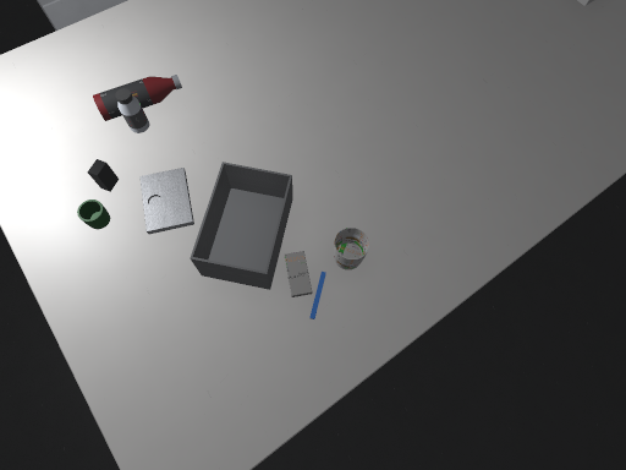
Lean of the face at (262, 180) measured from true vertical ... 0 deg
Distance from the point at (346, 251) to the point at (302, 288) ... 12 cm
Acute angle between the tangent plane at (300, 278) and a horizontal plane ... 0 deg
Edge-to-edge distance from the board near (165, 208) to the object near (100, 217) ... 7 cm
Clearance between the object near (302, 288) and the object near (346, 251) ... 5 cm
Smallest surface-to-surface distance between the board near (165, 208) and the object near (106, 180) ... 5 cm
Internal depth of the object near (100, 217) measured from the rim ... 4 cm
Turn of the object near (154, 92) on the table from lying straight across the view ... 26 deg
